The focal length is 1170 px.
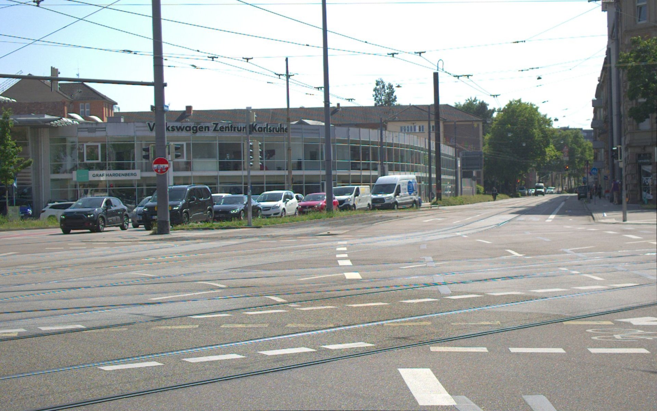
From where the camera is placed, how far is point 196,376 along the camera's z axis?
356 inches

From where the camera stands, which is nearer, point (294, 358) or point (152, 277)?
point (294, 358)

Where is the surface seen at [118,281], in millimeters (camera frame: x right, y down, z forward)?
(-3442, 1319, 19467)

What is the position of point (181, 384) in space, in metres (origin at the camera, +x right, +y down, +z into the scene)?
(-1.07, 1.34, 8.63)

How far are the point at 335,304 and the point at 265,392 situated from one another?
6.41 meters

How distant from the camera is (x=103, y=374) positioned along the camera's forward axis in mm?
9305

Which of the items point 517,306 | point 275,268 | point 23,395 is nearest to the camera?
point 23,395

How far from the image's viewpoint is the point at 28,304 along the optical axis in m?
15.6

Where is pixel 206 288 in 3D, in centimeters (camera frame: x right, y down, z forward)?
(-180, 130, 1764)

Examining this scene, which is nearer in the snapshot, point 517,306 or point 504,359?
point 504,359

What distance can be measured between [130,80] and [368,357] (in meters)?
33.4

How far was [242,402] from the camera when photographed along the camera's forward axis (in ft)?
26.2

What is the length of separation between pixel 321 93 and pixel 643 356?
145ft

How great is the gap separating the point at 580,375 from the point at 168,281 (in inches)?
437

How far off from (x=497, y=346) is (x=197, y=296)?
6639 mm

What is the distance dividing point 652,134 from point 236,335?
69.9m

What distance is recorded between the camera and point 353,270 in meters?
21.0

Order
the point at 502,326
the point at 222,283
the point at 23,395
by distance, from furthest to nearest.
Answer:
the point at 222,283 → the point at 502,326 → the point at 23,395

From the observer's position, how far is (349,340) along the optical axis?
36.1ft

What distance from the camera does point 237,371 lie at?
936cm

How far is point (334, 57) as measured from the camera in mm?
63280

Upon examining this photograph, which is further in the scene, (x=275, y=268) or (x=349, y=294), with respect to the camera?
(x=275, y=268)

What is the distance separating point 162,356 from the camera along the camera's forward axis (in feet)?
33.9
